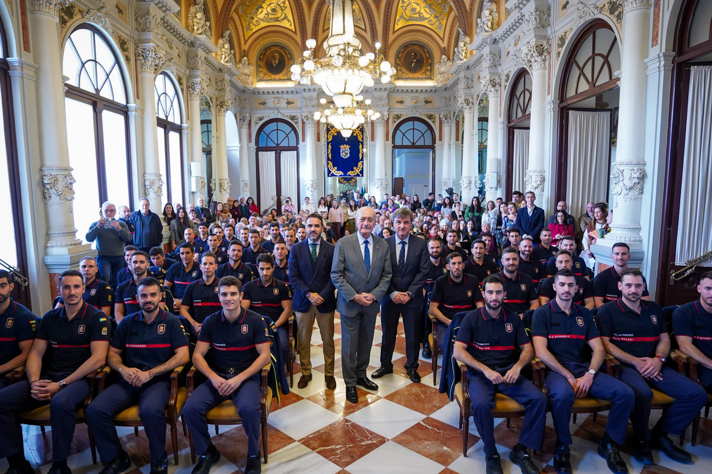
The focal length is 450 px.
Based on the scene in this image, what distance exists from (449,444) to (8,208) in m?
5.57

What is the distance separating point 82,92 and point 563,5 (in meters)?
8.01

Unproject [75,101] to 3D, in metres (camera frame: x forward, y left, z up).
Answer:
(6.81, 4.18, 2.02)

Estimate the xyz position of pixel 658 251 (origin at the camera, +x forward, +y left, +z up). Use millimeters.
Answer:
(5622, -3750, -182)

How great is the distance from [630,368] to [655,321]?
1.25 feet

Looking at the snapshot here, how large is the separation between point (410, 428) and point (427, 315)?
4.13ft

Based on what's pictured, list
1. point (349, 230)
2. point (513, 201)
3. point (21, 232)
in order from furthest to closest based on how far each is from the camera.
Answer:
point (349, 230) → point (513, 201) → point (21, 232)

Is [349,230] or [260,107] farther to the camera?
[260,107]

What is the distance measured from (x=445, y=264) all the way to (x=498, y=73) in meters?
7.78

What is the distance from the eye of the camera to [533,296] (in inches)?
165

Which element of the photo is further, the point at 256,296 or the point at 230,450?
the point at 256,296

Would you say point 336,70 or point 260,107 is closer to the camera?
point 336,70

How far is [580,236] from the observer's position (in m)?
8.17

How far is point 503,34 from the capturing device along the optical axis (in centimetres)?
1056

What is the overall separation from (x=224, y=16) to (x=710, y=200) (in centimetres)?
1287

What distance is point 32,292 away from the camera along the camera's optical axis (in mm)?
5562

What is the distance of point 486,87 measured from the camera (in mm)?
11623

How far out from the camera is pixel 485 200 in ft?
41.7

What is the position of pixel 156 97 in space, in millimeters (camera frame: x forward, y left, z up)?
(9705, 4234, 2955)

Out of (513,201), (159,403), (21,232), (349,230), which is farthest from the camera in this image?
(349,230)

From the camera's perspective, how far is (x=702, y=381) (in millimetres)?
3032

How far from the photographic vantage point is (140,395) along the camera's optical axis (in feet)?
9.56

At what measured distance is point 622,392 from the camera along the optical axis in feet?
9.30
